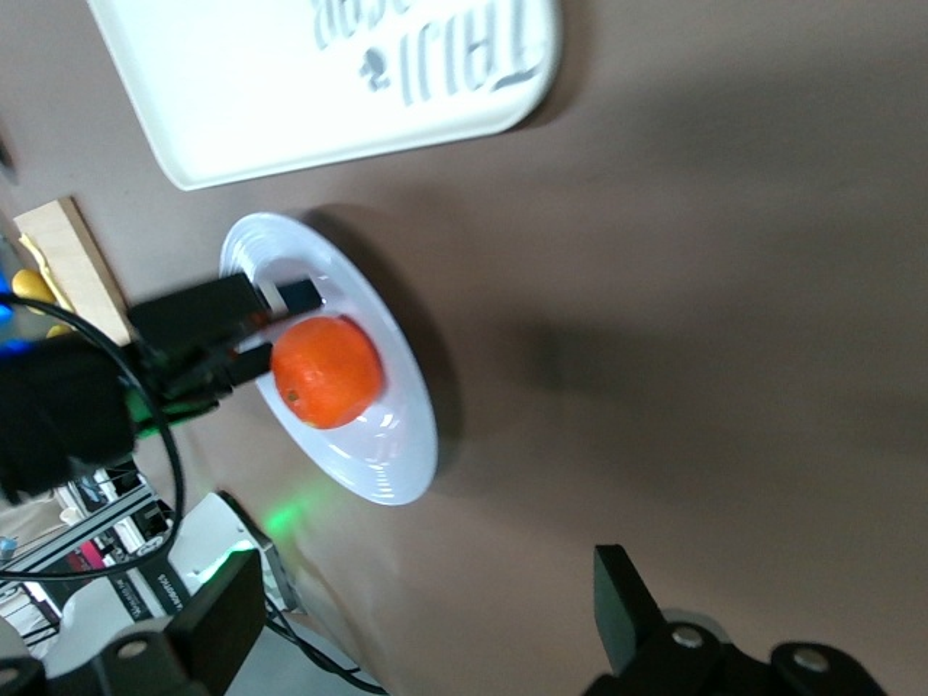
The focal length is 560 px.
In image terms, to be aligned with the gripper, the plate seen at 393,448 must travel to the right.
In image terms, to be aligned with the gripper, the orange seen at 329,371 must travel to the right.
